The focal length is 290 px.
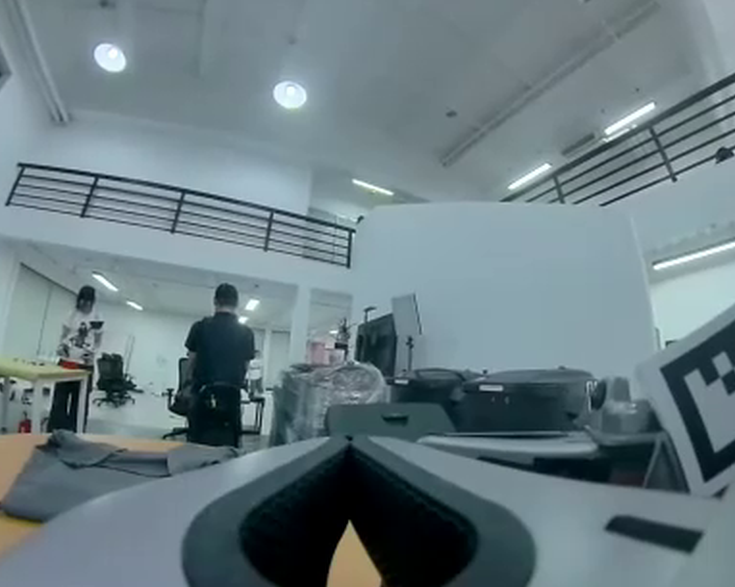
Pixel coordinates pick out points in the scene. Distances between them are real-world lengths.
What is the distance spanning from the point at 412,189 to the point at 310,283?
3.409 m

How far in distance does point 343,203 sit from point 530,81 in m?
4.925

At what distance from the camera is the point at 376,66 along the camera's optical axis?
4412 millimetres

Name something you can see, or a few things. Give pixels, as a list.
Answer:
- shirt (87, 470)

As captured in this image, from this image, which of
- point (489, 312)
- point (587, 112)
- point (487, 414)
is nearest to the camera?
point (487, 414)

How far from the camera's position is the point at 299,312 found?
4494 millimetres

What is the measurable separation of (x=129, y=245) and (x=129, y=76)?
11.252ft

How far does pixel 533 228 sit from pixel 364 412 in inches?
78.63

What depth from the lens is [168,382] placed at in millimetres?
6392

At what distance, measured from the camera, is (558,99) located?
4.544m

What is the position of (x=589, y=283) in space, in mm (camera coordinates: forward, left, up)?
(1706, -1480, 63)

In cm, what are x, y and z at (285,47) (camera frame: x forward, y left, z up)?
(392.7, 130.6, 418.3)

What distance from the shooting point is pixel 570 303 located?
1.809m

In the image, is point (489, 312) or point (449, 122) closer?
point (489, 312)

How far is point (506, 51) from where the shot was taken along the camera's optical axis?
3971 millimetres

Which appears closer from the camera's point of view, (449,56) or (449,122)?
(449,56)

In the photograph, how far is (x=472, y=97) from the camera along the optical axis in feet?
16.322

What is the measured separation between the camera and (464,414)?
148.1 centimetres
